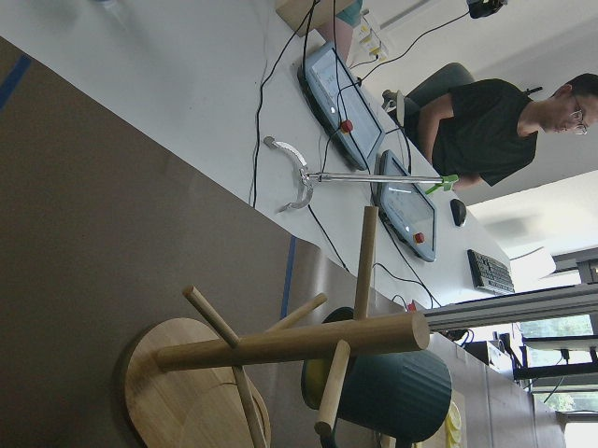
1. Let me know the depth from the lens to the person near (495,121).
1.797 m
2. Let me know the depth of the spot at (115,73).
0.632 m
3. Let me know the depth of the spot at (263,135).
0.853 m
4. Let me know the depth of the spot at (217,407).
0.466 m
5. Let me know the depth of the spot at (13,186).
0.384 m
